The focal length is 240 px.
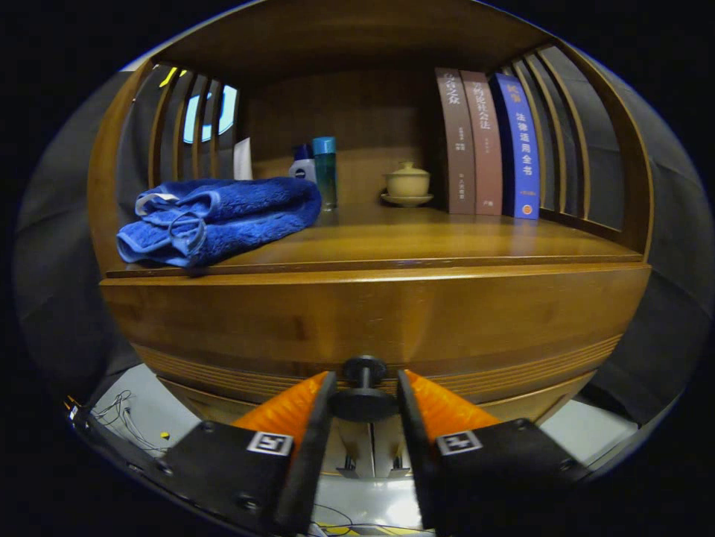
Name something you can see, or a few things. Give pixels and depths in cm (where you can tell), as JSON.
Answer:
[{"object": "saucer", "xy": [407, 201], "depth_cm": 35.4}, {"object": "wooden countertop", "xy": [437, 242], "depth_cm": 15.3}, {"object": "white bottle", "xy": [303, 168], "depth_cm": 38.6}, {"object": "folded blue towel", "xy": [218, 218], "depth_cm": 15.6}, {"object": "round dark knob", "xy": [363, 387]}]

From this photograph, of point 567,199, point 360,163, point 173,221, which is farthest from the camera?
point 360,163

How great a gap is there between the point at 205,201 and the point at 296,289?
0.414 ft

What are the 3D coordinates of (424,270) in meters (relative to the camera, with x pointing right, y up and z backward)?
(0.032, -0.001, -0.116)

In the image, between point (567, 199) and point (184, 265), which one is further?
point (567, 199)

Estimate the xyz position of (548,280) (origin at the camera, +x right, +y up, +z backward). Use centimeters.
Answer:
(10.4, -0.6, -10.3)

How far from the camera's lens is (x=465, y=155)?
0.26 metres

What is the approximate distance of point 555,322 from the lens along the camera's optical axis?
0.11m

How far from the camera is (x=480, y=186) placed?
273 millimetres

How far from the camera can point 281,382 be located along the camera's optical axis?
13.4 centimetres

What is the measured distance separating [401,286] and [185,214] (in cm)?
17.6

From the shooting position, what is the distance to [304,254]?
0.14m

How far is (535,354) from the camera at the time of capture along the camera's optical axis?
0.382ft

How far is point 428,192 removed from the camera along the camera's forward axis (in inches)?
14.60

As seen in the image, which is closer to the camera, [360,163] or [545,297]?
[545,297]

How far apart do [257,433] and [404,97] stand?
55.2 centimetres

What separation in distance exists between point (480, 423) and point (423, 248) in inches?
4.32

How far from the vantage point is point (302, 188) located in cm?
23.8
